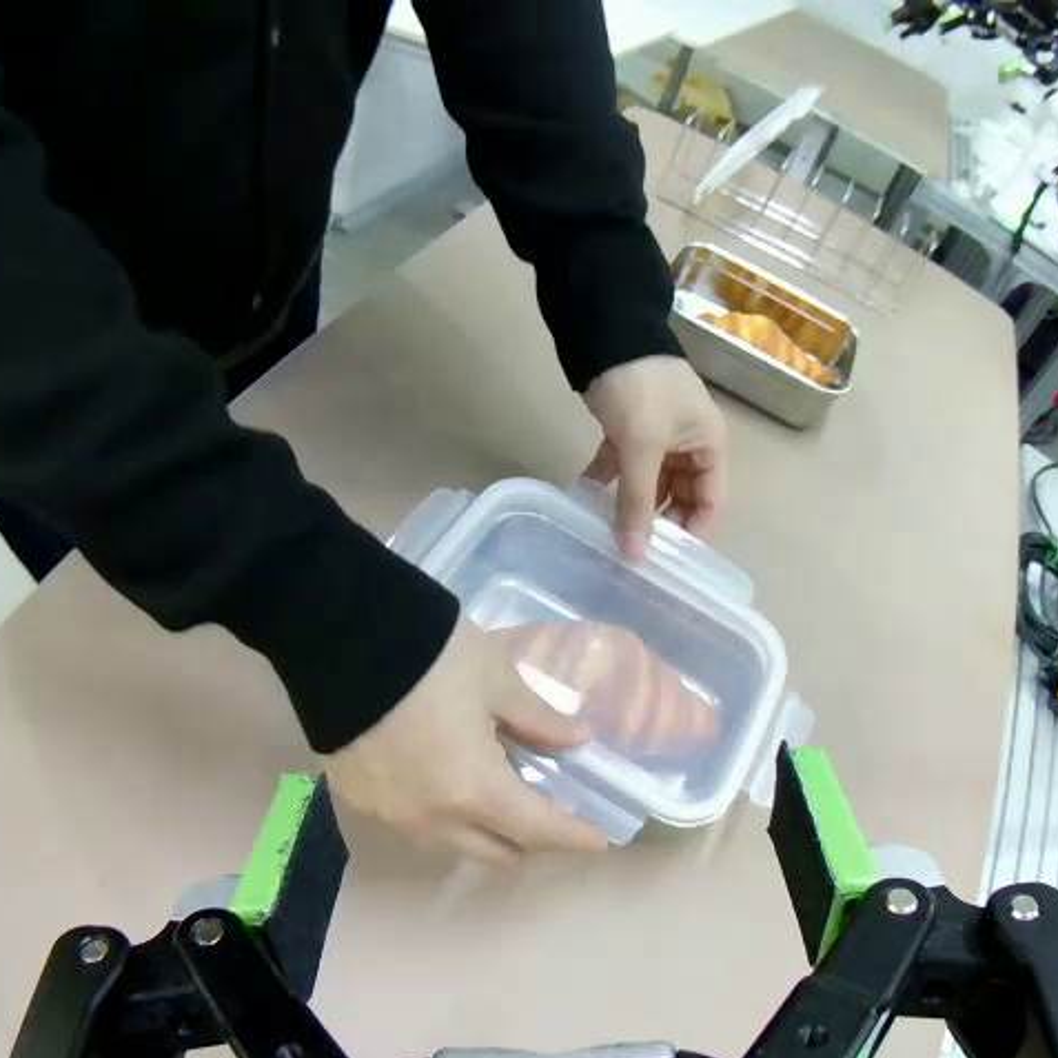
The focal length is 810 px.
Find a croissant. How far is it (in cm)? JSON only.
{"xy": [642, 710], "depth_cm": 42.2}
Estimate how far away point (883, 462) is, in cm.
67.0
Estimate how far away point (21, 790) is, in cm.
34.5
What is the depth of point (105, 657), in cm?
40.2
